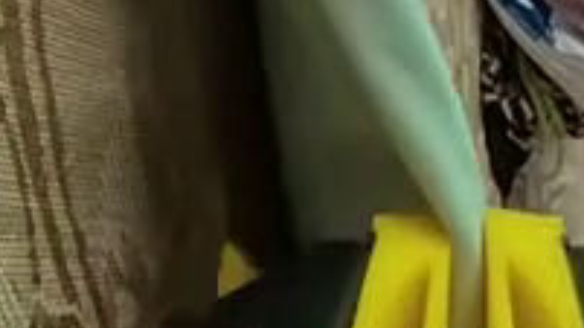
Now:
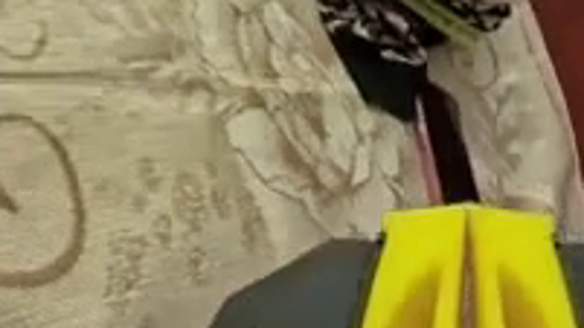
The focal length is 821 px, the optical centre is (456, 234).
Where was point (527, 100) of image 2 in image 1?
[573, 198]
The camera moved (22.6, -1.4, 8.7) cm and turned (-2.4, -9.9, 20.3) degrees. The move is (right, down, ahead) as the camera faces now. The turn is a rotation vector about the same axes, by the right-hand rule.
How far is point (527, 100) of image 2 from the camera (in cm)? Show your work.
Same point in image 1: (573, 198)
Lens distortion: small
With the camera's turn undone = (573, 198) rotated by (2.4, 9.9, -20.3) degrees = (693, 96)
Shift in x = 693 - 527 = 166 px
Pixels from centre = 693 - 456 = 237 px
Depth = (focal length * move right - pixels from centre * move ahead) / shift = (821 * 22.6 - 237 * 8.7) / 166 = (18554.6 - 2061.9) / 166 = 16492.7 / 166 = 99.4 cm
